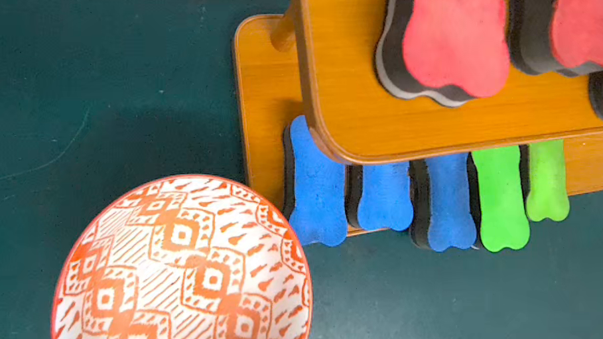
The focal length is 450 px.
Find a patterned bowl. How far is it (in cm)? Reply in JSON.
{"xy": [184, 283], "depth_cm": 24.7}
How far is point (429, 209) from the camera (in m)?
0.273
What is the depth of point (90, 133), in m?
0.252
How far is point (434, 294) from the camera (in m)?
0.305
